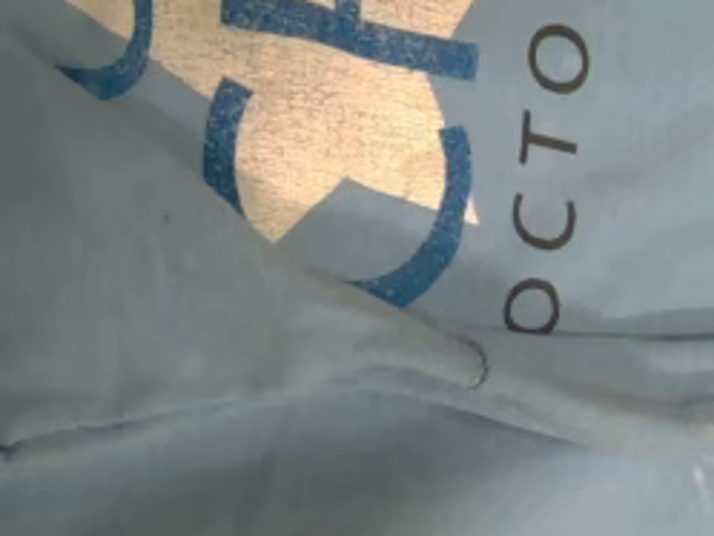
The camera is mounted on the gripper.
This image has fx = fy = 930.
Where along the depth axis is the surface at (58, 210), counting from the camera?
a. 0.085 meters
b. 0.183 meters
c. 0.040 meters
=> b
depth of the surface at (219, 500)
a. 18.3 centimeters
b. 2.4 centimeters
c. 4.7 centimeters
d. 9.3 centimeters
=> a
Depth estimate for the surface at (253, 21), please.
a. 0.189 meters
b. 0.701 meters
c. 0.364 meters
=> a
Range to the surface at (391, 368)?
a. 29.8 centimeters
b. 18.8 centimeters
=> b
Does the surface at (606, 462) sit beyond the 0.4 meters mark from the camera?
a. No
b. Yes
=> a
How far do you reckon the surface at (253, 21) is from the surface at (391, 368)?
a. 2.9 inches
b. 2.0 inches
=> a
